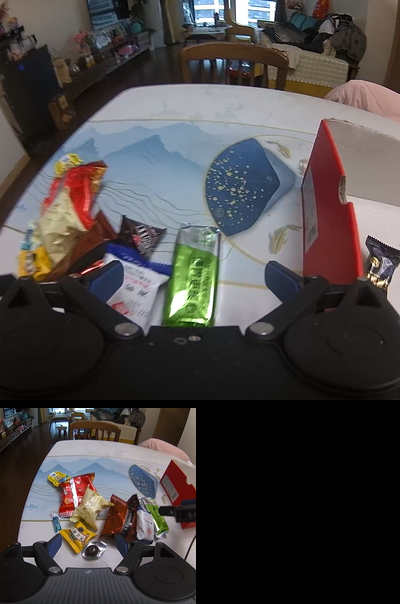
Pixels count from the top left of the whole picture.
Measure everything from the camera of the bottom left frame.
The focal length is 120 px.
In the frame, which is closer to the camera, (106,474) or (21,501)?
(106,474)

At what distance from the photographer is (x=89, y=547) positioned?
8.18 inches

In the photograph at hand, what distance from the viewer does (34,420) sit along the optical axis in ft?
9.56

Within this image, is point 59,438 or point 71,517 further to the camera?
point 59,438

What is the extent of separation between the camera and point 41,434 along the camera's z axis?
8.146 feet

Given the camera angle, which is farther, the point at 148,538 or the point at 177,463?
the point at 177,463

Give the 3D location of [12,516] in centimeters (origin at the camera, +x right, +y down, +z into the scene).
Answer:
(-91.1, 10.8, 99.0)

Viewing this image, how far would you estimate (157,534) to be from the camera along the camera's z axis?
24.1 cm

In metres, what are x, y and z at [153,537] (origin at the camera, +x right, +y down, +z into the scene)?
(0.137, 0.076, 0.250)

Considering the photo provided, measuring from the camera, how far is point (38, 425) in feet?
10.24

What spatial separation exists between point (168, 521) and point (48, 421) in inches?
197.61

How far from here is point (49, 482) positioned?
1.017 ft

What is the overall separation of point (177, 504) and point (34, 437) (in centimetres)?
338.0

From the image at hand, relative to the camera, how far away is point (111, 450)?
0.49m

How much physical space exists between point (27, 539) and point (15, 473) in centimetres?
171.7

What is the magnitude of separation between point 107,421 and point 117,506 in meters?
1.88

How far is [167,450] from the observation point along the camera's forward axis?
2.461 feet
